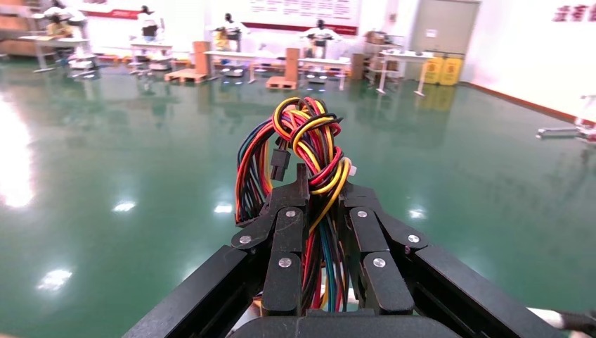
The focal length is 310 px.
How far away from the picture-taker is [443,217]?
2.43 m

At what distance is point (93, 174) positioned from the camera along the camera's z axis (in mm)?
2574

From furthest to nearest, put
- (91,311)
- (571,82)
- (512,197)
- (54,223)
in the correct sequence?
(571,82)
(512,197)
(54,223)
(91,311)

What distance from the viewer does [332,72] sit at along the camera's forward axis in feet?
23.40

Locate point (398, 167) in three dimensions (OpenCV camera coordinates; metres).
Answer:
(1.024, -0.040, 3.182)

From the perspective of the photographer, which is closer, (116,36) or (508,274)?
(508,274)

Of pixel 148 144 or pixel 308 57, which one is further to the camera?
pixel 308 57

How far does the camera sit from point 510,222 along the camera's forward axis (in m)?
2.44

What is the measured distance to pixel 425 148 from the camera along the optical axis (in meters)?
3.72

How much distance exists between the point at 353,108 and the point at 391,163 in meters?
2.10

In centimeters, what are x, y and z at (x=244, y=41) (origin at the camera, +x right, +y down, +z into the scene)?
(-122.1, -287.6, 673.3)

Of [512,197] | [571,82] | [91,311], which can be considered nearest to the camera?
[91,311]

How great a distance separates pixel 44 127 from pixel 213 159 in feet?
6.63

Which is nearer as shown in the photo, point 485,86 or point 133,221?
point 133,221

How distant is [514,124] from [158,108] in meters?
5.63

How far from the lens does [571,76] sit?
5.11 m

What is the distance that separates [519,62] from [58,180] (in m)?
7.53

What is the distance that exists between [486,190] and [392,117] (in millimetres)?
2146

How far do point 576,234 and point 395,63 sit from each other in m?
5.13

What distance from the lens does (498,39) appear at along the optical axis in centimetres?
637.7

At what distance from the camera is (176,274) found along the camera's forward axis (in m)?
1.69

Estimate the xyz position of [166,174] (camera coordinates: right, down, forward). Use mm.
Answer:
(-1181, 28, 2690)

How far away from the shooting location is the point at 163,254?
182.3cm
